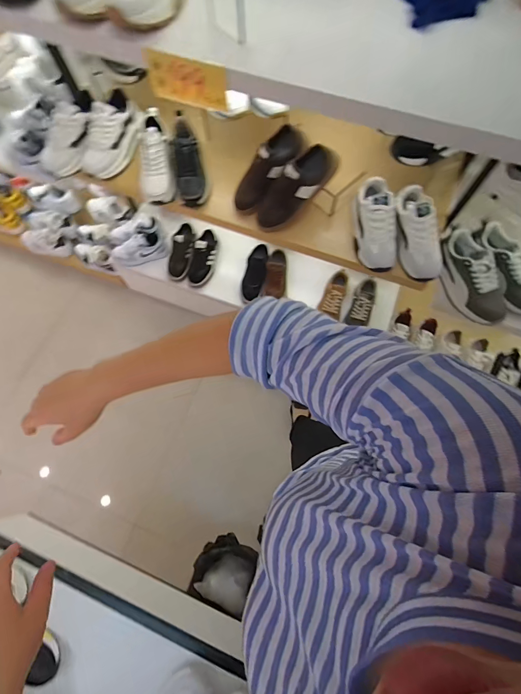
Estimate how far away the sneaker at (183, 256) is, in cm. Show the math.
Edges: (186, 223), (175, 281)
True span parallel to the image plane: about 25.6 cm
Span in pixels = sqrt((186 - 175)^2 + (281 - 223)^2) = 59 px
Focal length: about 330 px
Depth = focal length * true span / span in pixels = 330 * 25.6 / 59 = 143.2 cm
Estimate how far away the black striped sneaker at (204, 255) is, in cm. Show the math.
Edges: (210, 229), (196, 288)
True span parallel to the image plane: about 25.6 cm
Span in pixels = sqrt((210 - 196)^2 + (288 - 229)^2) = 61 px
Depth = focal length * true span / span in pixels = 330 * 25.6 / 61 = 138.5 cm
